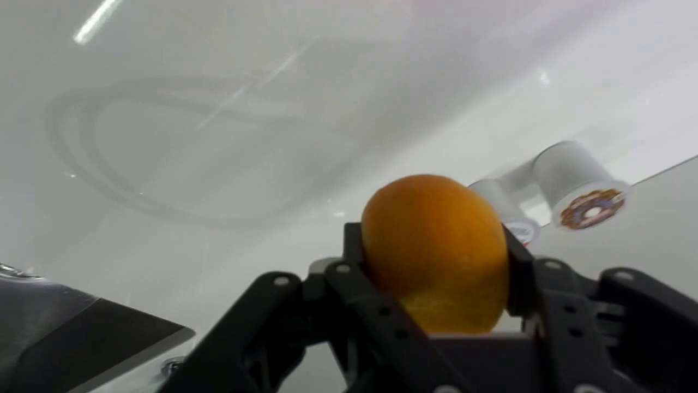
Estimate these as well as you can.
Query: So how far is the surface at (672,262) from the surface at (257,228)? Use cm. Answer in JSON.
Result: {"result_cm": 29.5}
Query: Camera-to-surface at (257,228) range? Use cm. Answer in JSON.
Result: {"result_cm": 30.8}
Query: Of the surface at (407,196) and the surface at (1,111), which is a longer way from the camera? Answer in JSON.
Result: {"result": "surface at (1,111)"}
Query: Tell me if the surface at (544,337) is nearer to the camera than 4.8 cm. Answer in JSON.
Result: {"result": false}
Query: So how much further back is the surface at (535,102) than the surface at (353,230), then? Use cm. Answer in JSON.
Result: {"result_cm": 9.0}
